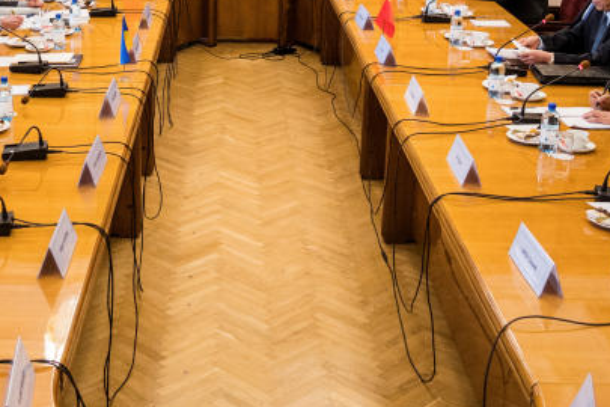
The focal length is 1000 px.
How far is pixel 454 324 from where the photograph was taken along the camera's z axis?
12.8 feet

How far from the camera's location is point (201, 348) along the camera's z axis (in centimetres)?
391

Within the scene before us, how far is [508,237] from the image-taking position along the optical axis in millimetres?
3086

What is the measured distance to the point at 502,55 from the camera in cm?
507

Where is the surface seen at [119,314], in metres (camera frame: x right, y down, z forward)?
(-0.76, 0.45, 4.11)

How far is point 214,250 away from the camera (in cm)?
470

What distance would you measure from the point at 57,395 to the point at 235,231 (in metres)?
2.66

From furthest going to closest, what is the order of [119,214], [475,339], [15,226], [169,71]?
[169,71] → [119,214] → [475,339] → [15,226]

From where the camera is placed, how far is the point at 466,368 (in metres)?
3.77

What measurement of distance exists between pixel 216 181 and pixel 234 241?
77 centimetres

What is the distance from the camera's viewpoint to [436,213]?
132 inches

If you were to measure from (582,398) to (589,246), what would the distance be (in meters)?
0.96

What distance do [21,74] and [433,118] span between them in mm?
1942

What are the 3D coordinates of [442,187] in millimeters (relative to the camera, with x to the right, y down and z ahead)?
(460, -58, 3457)

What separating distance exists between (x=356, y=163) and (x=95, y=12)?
181cm

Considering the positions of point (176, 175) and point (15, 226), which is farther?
point (176, 175)

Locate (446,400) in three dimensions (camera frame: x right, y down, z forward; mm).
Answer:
(491, 683, 3656)

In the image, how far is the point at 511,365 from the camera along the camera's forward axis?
2.55 m

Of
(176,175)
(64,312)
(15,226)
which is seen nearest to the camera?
(64,312)

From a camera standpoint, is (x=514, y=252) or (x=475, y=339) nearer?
(x=514, y=252)

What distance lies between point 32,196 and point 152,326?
1.02 meters

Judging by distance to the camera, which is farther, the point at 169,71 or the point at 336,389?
the point at 169,71

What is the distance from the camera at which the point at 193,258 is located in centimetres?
462
